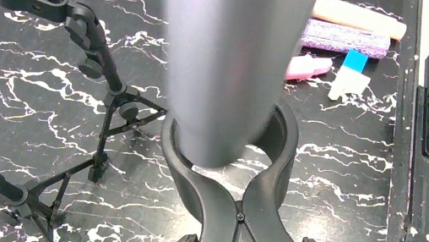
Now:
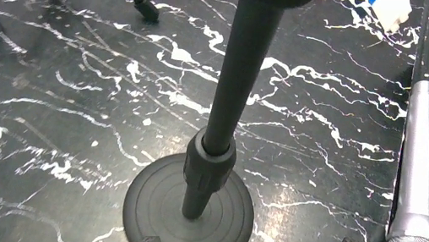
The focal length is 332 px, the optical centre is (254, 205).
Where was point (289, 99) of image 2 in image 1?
[300, 171]
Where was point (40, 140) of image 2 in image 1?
[142, 229]
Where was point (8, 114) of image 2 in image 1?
[121, 216]
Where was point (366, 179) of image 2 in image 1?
[364, 222]
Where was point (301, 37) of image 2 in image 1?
[304, 122]
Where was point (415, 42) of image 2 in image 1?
[394, 106]
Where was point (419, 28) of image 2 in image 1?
[396, 93]
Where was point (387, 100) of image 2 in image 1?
[375, 157]
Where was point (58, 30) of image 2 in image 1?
[142, 153]
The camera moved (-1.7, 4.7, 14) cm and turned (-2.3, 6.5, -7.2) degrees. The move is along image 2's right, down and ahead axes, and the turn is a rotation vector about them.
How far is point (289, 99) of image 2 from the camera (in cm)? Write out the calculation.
Same point in image 1: (300, 171)
Lens distortion: small
With the camera's turn undone = (300, 171) rotated by (2.3, -6.5, 7.2) degrees = (267, 162)
Parallax in y = 162 − 99 = 63 px
Pixels from centre = 162 − 205 = -43 px
Depth = (focal length × move down − pixels from centre × move ahead) ÷ parallax = (332 × 4.7 − (-43) × 14) ÷ 63 = (1560.4 − (-602)) ÷ 63 = 2162.4 ÷ 63 = 34.3 cm
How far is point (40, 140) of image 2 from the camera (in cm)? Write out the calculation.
Same point in image 1: (142, 229)
Lens distortion: small
With the camera's turn undone = (142, 229) rotated by (2.3, -6.5, 7.2) degrees = (97, 199)
Parallax in y = 199 − 140 = 59 px
Pixels from centre = 199 − 205 = -6 px
Depth = (focal length × move down − pixels from centre × move ahead) ÷ parallax = (332 × 4.7 − (-6) × 14) ÷ 59 = (1560.4 − (-84)) ÷ 59 = 1644.4 ÷ 59 = 27.9 cm
